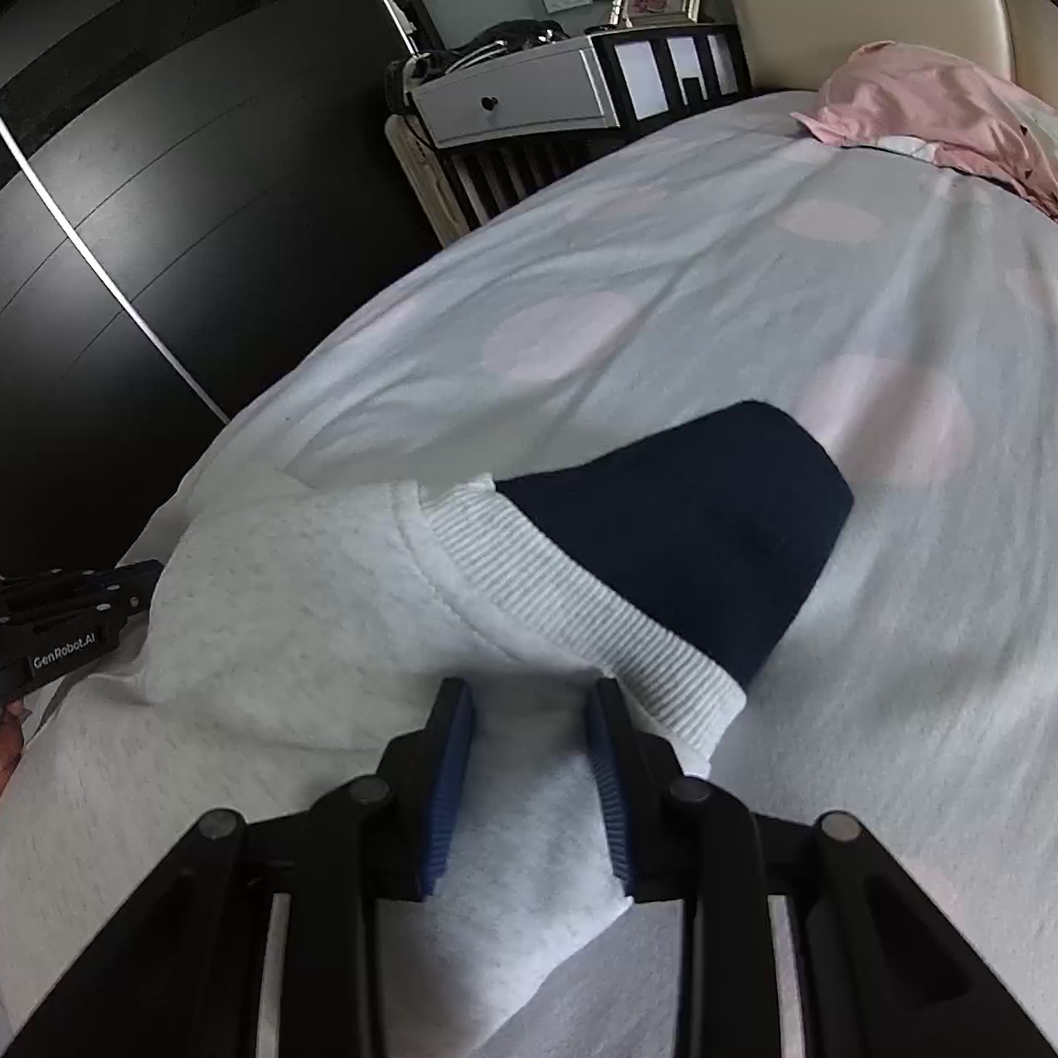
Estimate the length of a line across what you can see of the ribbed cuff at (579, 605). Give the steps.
True size: about 1.8 cm
Endpoints: (551, 640), (600, 580)
Size in pixels = sqrt((600 - 551)^2 + (640 - 580)^2) = 77 px
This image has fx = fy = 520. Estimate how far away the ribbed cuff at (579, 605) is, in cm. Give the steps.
Distance from the camera = focal length * true size / size in pixels = 520 * 1.8 / 77 = 12.2 cm
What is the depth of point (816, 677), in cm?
13.2
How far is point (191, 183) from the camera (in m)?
0.72
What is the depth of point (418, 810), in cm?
7.3
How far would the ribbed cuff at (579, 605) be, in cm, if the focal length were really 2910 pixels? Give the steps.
Distance from the camera = focal length * true size / size in pixels = 2910 * 1.8 / 77 = 68.0 cm
